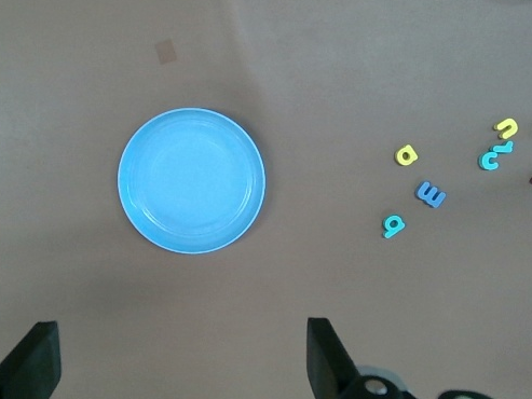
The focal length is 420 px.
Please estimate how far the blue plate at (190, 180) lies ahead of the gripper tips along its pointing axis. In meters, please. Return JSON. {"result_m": 0.416}
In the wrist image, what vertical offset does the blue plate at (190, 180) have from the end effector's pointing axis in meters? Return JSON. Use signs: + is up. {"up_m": 0.011}
